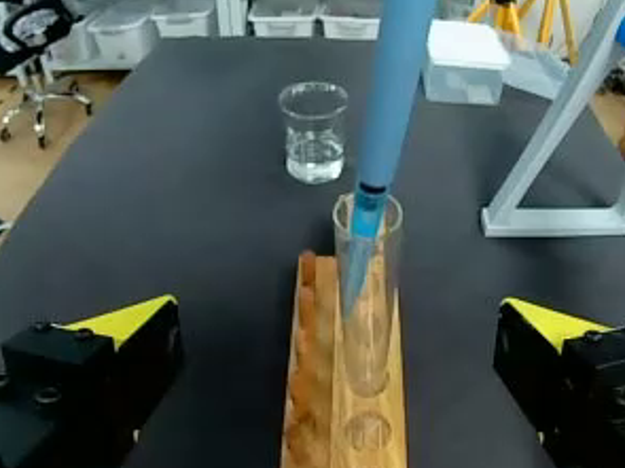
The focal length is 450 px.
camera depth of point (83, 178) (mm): 456
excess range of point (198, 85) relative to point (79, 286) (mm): 225
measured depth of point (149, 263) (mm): 381
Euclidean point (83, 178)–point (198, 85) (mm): 219
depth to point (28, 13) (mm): 1376
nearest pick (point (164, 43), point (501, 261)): point (501, 261)
